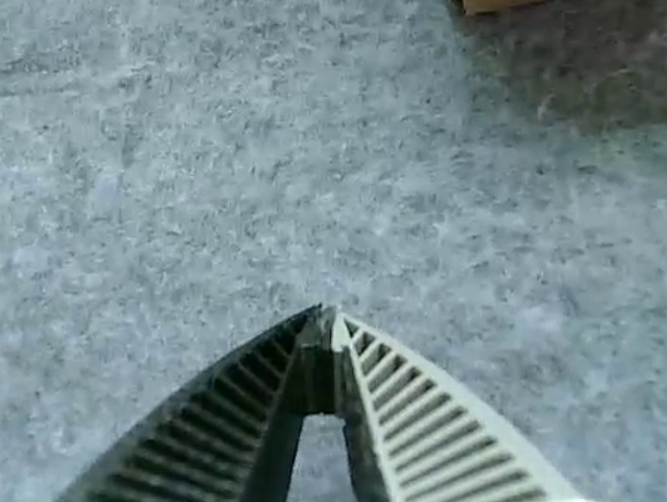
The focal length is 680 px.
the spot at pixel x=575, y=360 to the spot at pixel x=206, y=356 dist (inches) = 3
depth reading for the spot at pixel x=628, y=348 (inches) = 5
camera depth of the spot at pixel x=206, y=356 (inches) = 6
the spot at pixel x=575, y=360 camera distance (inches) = 5
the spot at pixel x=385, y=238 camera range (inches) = 5
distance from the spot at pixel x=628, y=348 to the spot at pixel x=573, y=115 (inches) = 2
